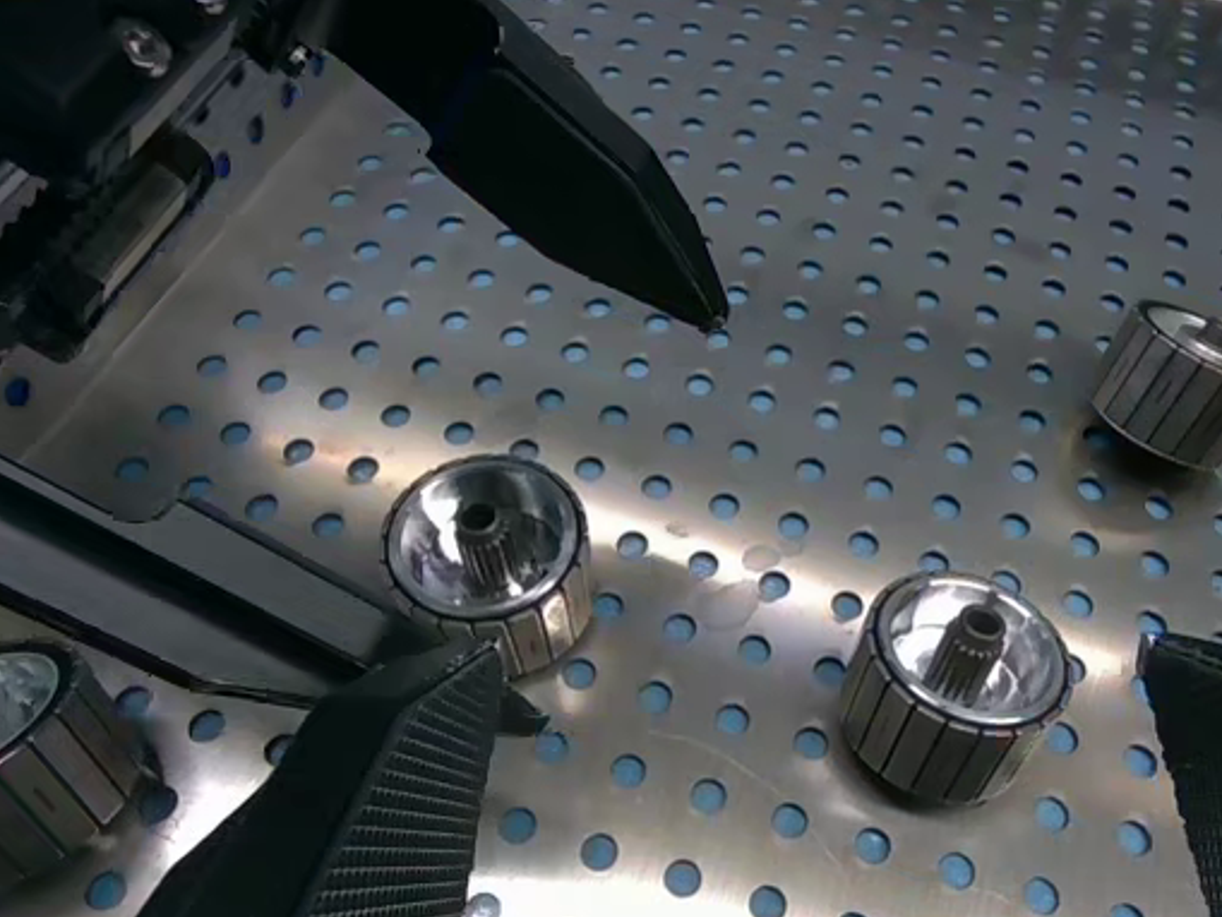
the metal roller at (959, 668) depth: 167 millimeters
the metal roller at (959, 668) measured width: 35 millimeters
